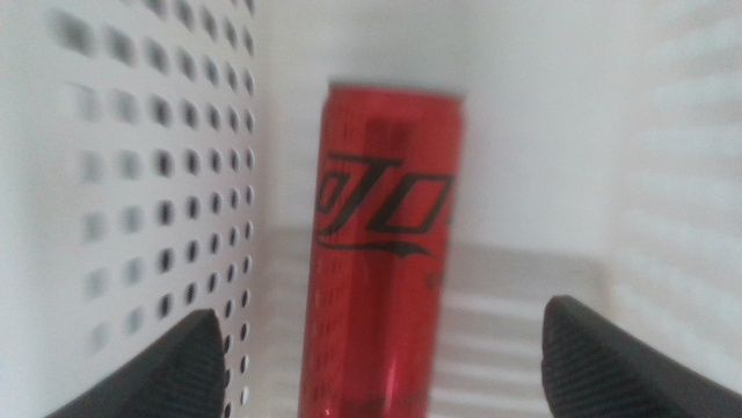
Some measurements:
Would moving the gripper 4 cm in its pointing direction leave it still before the red soda can at <386, 237>? Reply YES or NO.

YES.

